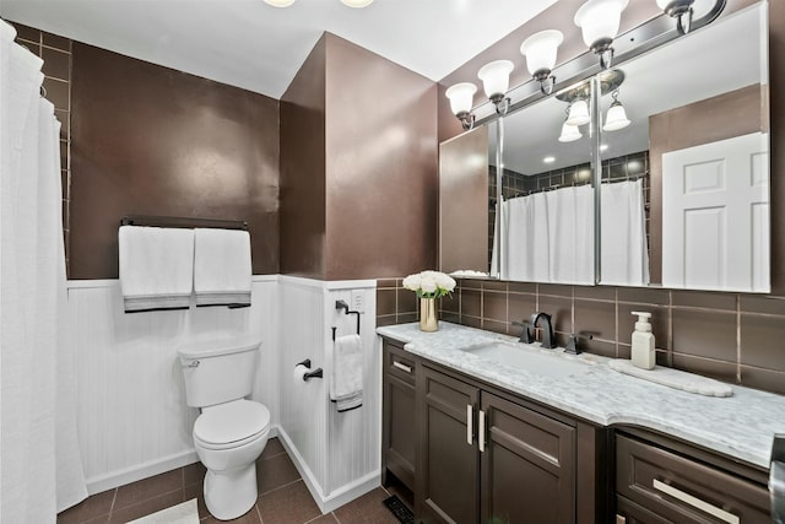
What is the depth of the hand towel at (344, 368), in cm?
164.6
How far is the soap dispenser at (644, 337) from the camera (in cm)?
115.5
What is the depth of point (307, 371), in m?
1.689
